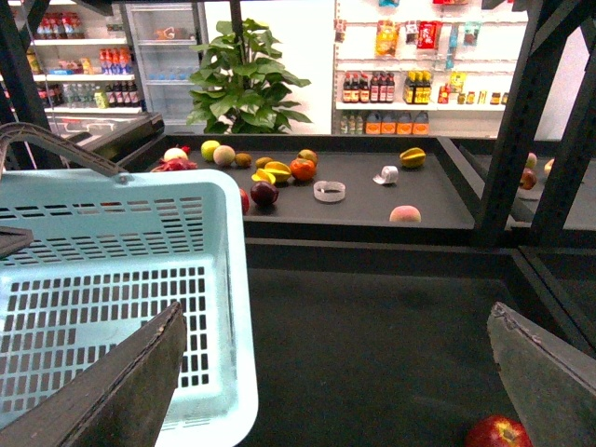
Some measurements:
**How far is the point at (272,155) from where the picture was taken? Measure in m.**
1.47 meters

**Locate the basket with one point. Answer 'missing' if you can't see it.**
(141,278)

